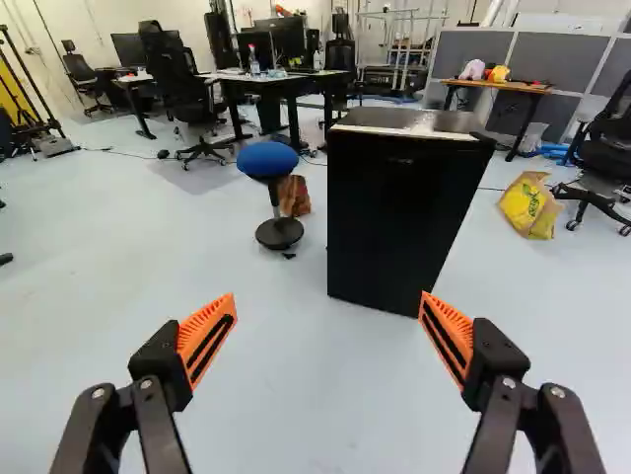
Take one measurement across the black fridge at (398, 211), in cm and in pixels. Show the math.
True size ≈ 44.6 cm
Endpoints: (327, 206), (463, 217)
Size in the image = sqrt((463 - 327)^2 + (217 - 206)^2) = 136 px
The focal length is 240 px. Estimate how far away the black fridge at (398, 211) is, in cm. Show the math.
Depth = focal length * true size / size in the image = 240 * 44.6 / 136 = 78.7 cm
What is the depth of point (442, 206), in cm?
72.9
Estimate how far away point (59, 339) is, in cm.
101.5
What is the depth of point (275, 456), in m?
0.71
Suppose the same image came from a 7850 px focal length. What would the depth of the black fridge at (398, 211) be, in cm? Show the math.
Depth = focal length * true size / size in the image = 7850 * 44.6 / 136 = 2574.3 cm
